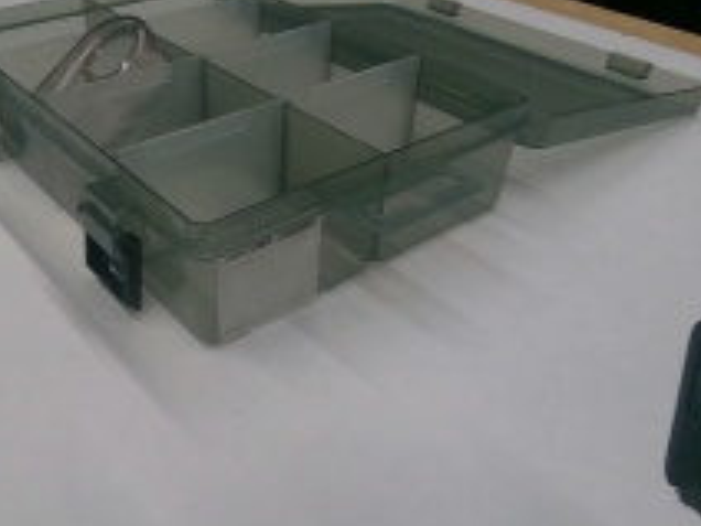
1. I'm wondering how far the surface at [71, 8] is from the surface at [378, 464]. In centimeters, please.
25.0 cm
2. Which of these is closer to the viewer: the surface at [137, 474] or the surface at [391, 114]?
the surface at [137, 474]
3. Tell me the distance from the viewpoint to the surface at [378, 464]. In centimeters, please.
17.2 cm
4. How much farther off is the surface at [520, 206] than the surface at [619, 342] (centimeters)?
5.7 cm
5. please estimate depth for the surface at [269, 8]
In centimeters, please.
32.1 cm
